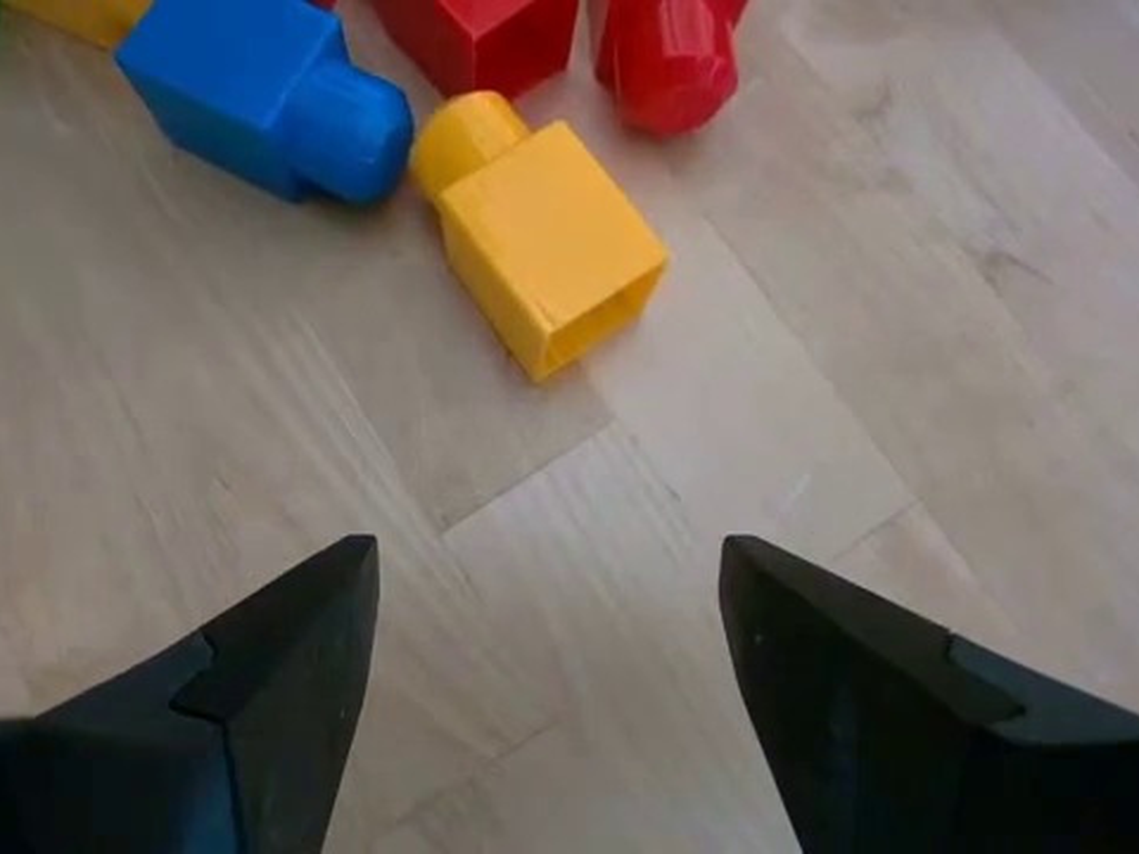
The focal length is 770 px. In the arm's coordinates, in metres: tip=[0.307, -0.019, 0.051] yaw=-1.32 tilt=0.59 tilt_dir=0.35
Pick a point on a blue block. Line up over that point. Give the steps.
Blue block: at (271, 96)
Where the gripper would land: (543, 579)
Offset right in the image ≈ -0.056 m
Offset up in the image ≈ 0.097 m
Image right, in the arm's axes = (cos(yaw), sin(yaw)) = (cos(-1.32), sin(-1.32)) = (0.248, -0.969)
Image up, in the arm's axes = (-sin(yaw), cos(yaw)) = (0.969, 0.248)
Move = offset right · image right + offset up · image up = -0.056 · (0.248, -0.969) + 0.097 · (0.969, 0.248) = (0.080, 0.078) m
New position = tip + move = (0.307, -0.019) + (0.080, 0.078) = (0.387, 0.059) m
Length of the move = √(0.080² + 0.078²) = 0.112 m
Lined up to begin with (within 0.02 m)? 0.112 ≥ 0.02, so no
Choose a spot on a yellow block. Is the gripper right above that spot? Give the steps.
Yellow block: at (530, 226)
Where the gripper would land: (543, 579)
Offset right in the image ≈ -0.002 m
Offset up in the image ≈ 0.068 m
Image right, in the arm's axes = (cos(yaw), sin(yaw)) = (cos(-1.32), sin(-1.32)) = (0.248, -0.969)
Image up, in the arm's axes = (-sin(yaw), cos(yaw)) = (0.969, 0.248)
Move = offset right · image right + offset up · image up = -0.002 · (0.248, -0.969) + 0.068 · (0.969, 0.248) = (0.065, 0.019) m
New position = tip + move = (0.307, -0.019) + (0.065, 0.019) = (0.372, 0.000) m
Length of the move = √(0.065² + 0.019²) = 0.068 m
Lined up (within 0.02 m)? 0.068 ≥ 0.02, so no
